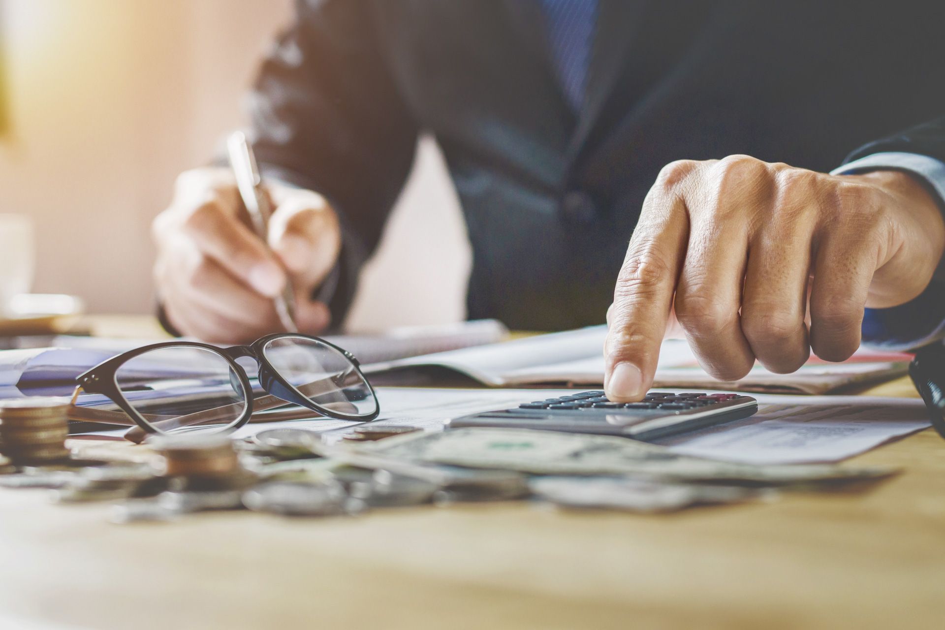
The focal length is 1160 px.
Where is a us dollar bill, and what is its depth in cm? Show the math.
Position in the image: (596, 458)
Edges: (358, 447), (891, 473)
Span in pixels = √((891 - 358)² + (473 - 447)²) = 534 px
True span ≈ 14.5 cm
Distance from the camera = focal length · true span / span in pixels = 1160 · 14.5 / 534 = 31.5 cm
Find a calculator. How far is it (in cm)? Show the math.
Position in the image: (620, 414)
Edges: (447, 422), (756, 408)
Span in pixels = √((756 - 447)² + (422 - 408)²) = 309 px
True span ≈ 9.8 cm
Distance from the camera = focal length · true span / span in pixels = 1160 · 9.8 / 309 = 36.8 cm
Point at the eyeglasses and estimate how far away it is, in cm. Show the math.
Position in the image: (227, 385)
Edges: (77, 390), (366, 379)
Span in pixels = √((366 - 77)² + (390 - 379)²) = 289 px
True span ≈ 10.8 cm
Distance from the camera = focal length · true span / span in pixels = 1160 · 10.8 / 289 = 43.3 cm
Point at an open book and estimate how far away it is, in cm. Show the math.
Position in the image: (590, 367)
Edges: (363, 367), (903, 371)
Span in pixels = √((903 - 363)² + (371 - 367)²) = 540 px
True span ≈ 24.4 cm
Distance from the camera = focal length · true span / span in pixels = 1160 · 24.4 / 540 = 52.4 cm
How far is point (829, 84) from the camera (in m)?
0.769
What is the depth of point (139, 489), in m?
0.305
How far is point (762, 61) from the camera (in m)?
0.781
